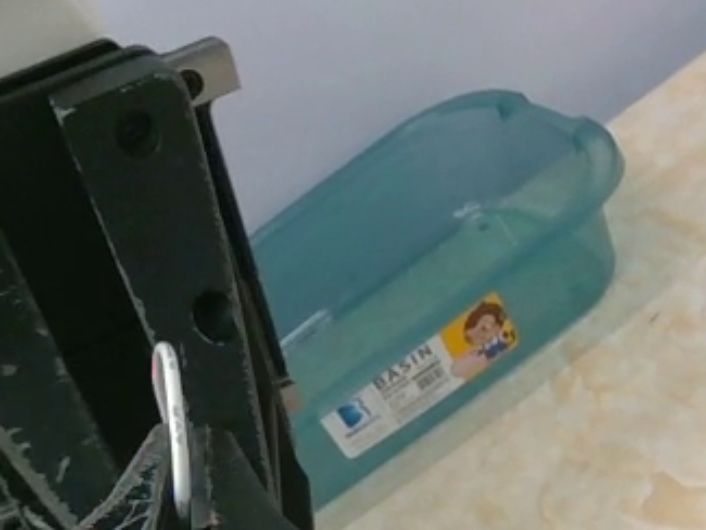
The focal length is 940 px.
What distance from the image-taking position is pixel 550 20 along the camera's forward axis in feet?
2.555

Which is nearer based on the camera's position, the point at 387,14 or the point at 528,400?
the point at 528,400

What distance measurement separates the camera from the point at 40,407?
0.492 feet

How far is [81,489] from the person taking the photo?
150 millimetres

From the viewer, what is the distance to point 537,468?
0.529 meters

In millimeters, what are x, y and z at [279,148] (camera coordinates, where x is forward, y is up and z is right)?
(739, 90, -60)

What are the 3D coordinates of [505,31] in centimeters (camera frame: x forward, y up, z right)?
(76.9, 18.2, 11.5)

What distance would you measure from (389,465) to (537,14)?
390mm

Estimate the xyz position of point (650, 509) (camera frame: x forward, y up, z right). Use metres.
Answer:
(0.473, -0.119, 0.142)

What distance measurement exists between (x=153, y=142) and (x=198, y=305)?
0.094ft

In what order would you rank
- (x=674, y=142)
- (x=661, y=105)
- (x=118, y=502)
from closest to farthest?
1. (x=118, y=502)
2. (x=674, y=142)
3. (x=661, y=105)

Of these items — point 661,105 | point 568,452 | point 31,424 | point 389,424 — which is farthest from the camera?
point 661,105

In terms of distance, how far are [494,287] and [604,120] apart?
0.322 metres

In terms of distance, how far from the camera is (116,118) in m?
0.151

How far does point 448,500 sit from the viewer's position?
54.4 centimetres

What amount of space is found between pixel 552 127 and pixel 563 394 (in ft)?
0.597

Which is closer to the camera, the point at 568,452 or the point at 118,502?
the point at 118,502

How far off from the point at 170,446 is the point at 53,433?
0.033 meters

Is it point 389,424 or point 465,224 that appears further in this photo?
point 465,224

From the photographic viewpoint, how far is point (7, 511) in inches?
7.23

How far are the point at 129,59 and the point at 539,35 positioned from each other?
0.664 m

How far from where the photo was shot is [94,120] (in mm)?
149

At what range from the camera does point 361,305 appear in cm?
74.3
